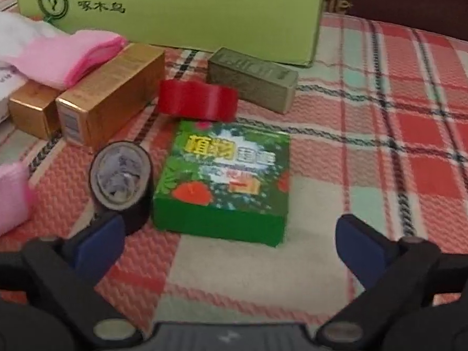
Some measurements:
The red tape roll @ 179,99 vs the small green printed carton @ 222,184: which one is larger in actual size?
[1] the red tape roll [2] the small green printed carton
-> [2] the small green printed carton
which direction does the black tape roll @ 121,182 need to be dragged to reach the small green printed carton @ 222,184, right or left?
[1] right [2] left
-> [1] right
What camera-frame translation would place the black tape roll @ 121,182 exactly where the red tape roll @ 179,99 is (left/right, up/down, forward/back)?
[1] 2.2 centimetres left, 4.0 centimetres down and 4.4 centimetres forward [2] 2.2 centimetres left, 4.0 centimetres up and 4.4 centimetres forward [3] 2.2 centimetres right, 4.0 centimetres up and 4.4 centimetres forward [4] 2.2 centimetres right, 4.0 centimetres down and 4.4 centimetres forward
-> [3] 2.2 centimetres right, 4.0 centimetres up and 4.4 centimetres forward
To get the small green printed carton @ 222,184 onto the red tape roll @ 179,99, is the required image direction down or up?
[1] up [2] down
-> [1] up
